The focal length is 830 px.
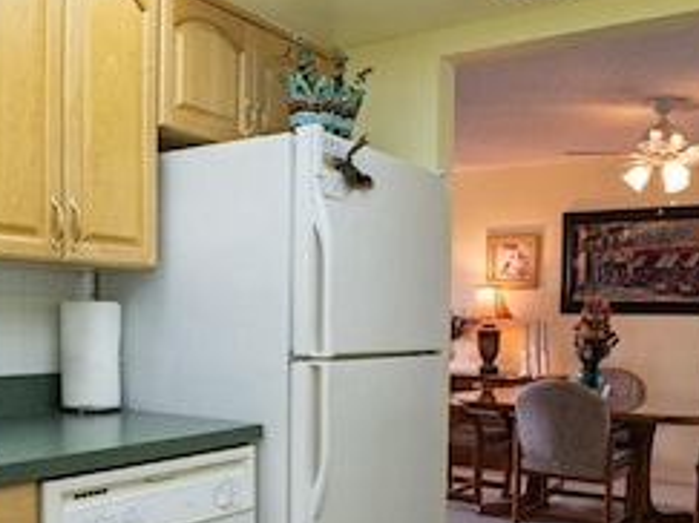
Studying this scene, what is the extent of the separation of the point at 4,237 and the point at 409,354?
1.13m

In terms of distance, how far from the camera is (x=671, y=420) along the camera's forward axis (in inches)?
170

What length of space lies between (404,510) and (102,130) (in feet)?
4.32

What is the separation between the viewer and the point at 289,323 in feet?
6.54

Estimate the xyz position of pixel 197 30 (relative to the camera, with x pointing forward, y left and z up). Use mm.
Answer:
(2396, 424, 620)

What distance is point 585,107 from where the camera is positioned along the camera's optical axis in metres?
4.66

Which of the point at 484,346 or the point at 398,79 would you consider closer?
the point at 398,79

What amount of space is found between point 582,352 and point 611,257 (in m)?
1.24

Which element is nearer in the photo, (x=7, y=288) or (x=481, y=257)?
(x=7, y=288)

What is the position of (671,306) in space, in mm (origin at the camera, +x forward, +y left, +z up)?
(5672, -2171, -333)

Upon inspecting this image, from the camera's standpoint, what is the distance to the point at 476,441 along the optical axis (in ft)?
15.8

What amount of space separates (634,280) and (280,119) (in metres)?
3.86

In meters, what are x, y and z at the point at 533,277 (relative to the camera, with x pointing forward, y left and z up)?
(6.22, -1.36, -0.15)

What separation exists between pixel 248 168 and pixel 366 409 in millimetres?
691

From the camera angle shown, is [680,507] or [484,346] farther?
[484,346]

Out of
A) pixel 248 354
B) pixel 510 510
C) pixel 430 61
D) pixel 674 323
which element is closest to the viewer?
pixel 248 354

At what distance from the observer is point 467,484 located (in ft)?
17.4

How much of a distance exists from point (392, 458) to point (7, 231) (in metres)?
1.16

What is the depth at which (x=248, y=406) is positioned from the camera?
2040mm

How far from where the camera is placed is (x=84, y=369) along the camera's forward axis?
7.10ft

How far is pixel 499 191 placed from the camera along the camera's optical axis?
650 centimetres

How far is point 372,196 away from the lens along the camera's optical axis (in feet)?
7.28

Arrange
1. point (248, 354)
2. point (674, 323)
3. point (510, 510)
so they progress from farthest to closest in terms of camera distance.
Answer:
point (674, 323) > point (510, 510) > point (248, 354)
